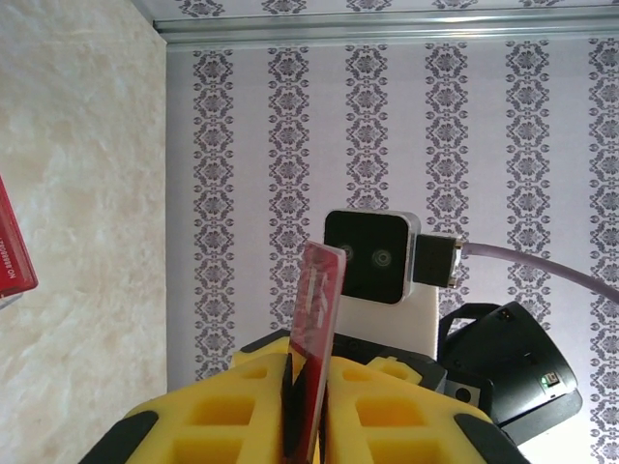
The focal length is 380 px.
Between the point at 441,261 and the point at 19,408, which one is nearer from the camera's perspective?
the point at 441,261

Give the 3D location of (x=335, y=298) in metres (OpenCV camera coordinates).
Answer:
(0.006, 0.012, 0.073)

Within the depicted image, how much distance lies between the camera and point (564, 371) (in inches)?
8.09

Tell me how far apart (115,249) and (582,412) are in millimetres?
774

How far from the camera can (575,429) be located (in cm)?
63.3

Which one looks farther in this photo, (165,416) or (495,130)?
(495,130)

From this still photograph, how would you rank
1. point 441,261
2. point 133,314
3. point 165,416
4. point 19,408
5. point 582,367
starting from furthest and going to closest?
point 582,367 → point 133,314 → point 19,408 → point 441,261 → point 165,416

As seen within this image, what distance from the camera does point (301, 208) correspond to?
660 millimetres

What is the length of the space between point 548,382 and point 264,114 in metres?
0.580

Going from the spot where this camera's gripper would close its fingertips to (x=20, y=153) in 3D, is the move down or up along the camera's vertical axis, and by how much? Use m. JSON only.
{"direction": "up", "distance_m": 0.105}

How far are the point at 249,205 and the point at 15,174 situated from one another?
376 mm

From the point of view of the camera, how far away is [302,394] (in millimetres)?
78

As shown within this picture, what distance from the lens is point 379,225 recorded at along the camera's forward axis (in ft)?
0.572

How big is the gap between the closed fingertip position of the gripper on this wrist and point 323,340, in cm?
2.4

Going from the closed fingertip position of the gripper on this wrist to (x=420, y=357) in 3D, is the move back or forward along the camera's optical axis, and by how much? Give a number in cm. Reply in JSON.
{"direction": "forward", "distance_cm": 5.8}

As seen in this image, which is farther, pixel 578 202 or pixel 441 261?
pixel 578 202

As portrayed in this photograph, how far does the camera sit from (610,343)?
0.629 metres

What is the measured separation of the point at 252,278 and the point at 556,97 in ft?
1.973

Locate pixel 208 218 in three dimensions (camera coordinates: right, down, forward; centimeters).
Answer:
(-16.6, -2.9, 66.8)

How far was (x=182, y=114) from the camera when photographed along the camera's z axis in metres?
0.669

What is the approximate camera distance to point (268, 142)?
2.180 feet

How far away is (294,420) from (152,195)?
1.857 feet

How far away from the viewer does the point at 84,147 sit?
0.415 meters

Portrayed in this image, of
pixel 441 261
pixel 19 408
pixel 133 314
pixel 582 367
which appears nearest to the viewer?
pixel 441 261

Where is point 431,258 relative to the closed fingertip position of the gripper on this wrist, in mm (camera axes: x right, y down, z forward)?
(57, -24, 76)

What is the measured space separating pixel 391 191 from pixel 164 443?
0.629m

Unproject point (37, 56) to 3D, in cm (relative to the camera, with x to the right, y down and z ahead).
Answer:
(-24.4, -16.4, 34.5)
